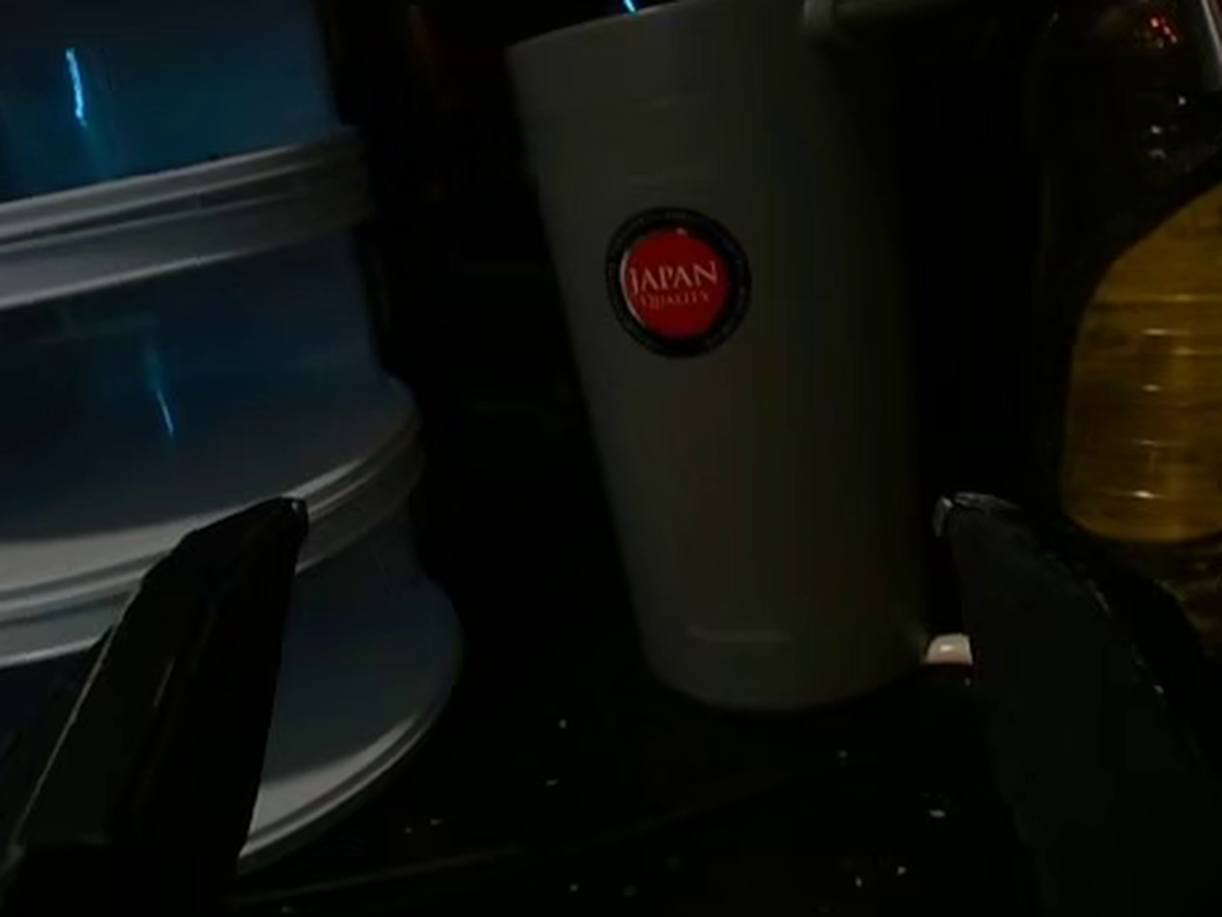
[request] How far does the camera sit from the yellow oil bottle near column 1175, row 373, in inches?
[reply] approx. 14.1 inches
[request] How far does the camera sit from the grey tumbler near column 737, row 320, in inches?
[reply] approx. 12.7 inches
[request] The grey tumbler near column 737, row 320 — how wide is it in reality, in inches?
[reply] approx. 4.1 inches
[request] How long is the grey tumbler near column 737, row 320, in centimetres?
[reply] approx. 23.3 centimetres
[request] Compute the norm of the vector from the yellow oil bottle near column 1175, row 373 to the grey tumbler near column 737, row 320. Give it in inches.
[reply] approx. 6.3 inches
